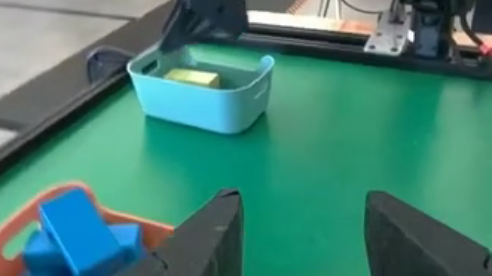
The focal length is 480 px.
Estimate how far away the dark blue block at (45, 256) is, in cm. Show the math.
Actual size ≈ 2.4 cm
Edges: (45, 233), (45, 270)
Size in pixels = 270 − 233 = 37 px
Depth = focal length × actual size / size in pixels = 480 × 2.4 / 37 = 31.1 cm
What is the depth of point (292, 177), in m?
0.456
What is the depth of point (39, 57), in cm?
291.8
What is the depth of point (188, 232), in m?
0.082
